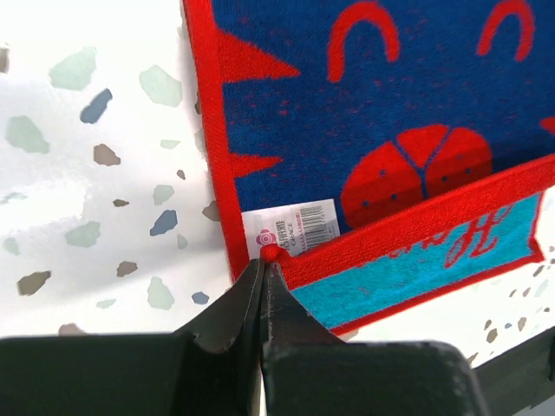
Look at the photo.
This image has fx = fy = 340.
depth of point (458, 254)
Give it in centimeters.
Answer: 24.4 cm.
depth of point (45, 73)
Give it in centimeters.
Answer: 12.4 cm.
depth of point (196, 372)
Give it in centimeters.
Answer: 4.2 cm.
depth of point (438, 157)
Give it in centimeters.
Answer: 20.3 cm.
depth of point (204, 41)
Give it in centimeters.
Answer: 13.7 cm.
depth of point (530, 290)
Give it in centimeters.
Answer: 31.7 cm.
